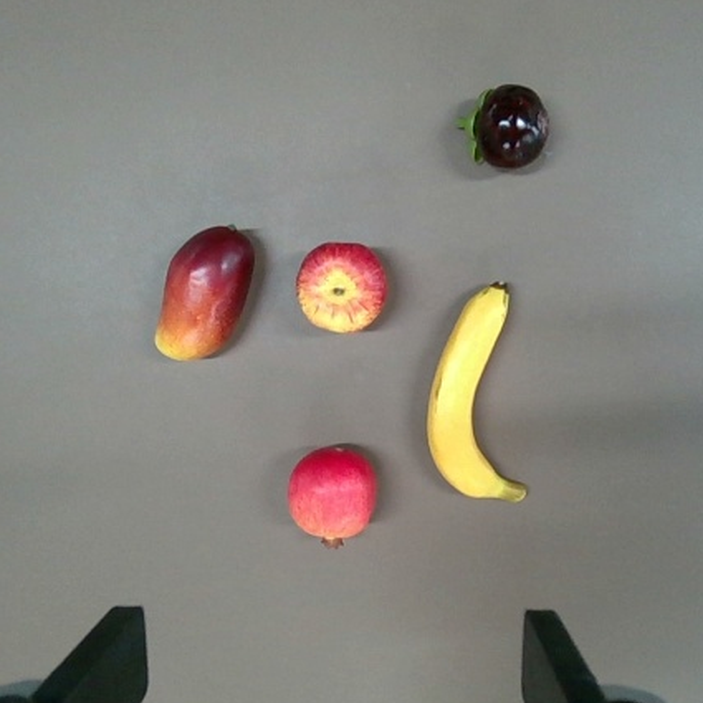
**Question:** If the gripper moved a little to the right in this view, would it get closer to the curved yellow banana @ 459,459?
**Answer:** Yes

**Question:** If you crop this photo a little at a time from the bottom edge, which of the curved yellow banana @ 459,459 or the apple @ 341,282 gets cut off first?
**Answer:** The curved yellow banana

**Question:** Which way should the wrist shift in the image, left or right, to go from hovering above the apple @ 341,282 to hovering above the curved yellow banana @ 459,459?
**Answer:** Right

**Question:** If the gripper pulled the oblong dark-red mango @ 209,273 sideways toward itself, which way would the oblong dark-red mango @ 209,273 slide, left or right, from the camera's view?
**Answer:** Right

